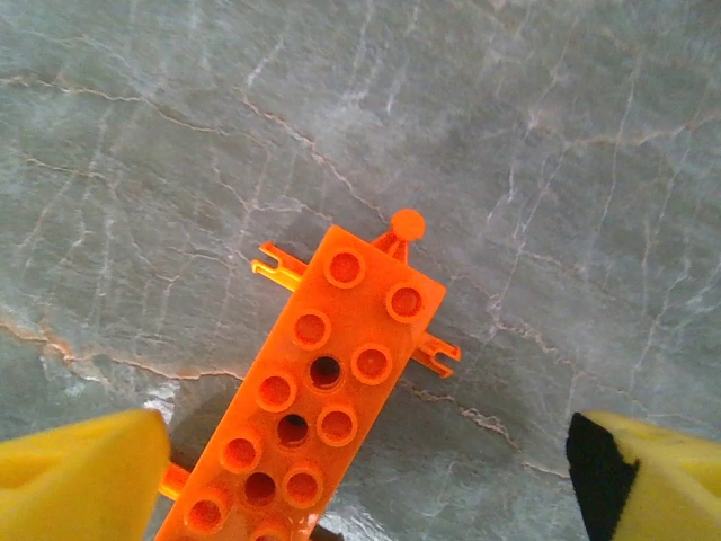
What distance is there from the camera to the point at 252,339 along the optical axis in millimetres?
123

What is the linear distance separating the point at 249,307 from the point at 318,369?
2.8 cm

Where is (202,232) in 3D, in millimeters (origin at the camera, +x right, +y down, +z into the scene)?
(-42, -11, 123)

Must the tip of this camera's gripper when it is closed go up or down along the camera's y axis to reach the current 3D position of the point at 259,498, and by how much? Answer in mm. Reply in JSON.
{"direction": "down", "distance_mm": 20}

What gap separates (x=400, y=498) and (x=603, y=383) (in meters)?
0.066

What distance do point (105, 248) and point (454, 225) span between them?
9.8cm

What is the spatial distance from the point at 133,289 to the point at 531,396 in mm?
115

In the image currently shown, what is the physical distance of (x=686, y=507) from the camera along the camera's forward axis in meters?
0.059

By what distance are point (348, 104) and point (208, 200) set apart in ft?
0.155

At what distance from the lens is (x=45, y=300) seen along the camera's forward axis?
0.122 meters

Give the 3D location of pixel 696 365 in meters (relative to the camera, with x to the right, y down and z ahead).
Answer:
(0.097, 0.027, 0.125)

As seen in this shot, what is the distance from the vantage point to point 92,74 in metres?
0.123

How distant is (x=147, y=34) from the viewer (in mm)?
123

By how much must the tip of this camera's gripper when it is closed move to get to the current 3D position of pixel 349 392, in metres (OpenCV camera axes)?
(-0.002, -0.006, 0.010)

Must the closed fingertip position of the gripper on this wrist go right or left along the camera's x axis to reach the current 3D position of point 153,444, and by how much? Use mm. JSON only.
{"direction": "left", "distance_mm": 43}

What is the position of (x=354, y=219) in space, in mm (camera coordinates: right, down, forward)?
(0, -15, 124)

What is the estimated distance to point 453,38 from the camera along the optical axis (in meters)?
0.125

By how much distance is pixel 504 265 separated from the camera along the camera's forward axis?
124 mm

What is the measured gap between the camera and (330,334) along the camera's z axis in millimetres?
103

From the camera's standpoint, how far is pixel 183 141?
123 millimetres

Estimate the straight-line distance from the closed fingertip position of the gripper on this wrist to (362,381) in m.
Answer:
0.012

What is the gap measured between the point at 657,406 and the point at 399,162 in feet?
0.330
